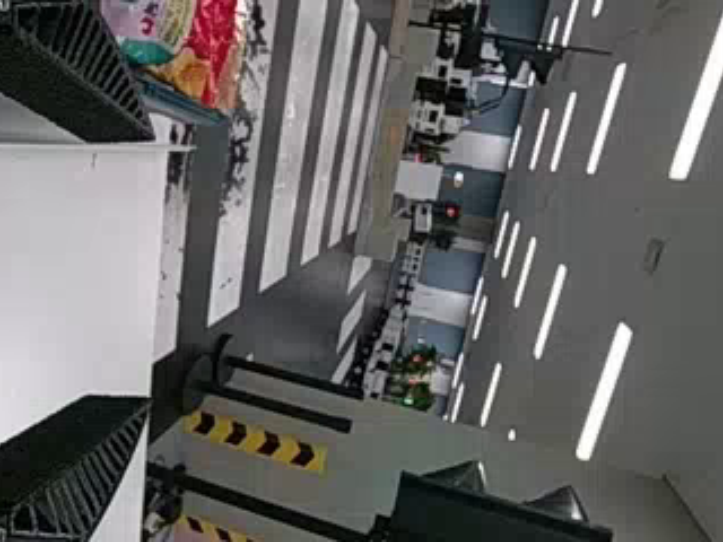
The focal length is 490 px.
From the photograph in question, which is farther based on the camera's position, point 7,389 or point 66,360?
point 66,360

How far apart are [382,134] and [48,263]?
6.56 metres

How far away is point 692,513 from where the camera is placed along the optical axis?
267.3 centimetres

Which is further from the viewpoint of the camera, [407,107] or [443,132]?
[443,132]

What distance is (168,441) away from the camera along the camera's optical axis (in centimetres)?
247.9

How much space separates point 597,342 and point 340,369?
14.676ft

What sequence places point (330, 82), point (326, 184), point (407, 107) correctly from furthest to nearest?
point (407, 107)
point (326, 184)
point (330, 82)

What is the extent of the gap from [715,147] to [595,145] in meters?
2.91

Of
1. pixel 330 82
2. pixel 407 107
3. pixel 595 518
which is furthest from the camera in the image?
pixel 407 107

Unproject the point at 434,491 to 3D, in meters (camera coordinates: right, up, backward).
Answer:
(0.253, -0.771, -1.731)

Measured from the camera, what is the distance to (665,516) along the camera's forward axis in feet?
8.57

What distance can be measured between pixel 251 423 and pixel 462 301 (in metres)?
10.96

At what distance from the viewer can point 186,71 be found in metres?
0.34

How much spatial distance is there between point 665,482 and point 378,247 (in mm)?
4526

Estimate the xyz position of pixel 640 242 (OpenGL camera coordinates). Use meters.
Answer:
(2.263, 0.231, -4.133)

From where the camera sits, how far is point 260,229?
3129mm

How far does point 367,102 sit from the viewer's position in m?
5.40

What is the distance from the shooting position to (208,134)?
7.215ft

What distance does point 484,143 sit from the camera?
12.50 m

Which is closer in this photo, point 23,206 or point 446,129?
point 23,206

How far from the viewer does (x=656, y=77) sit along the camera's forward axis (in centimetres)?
466.8

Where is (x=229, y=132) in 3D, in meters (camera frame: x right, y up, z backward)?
(-0.659, 0.691, -2.389)

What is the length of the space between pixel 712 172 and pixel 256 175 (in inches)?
114.64
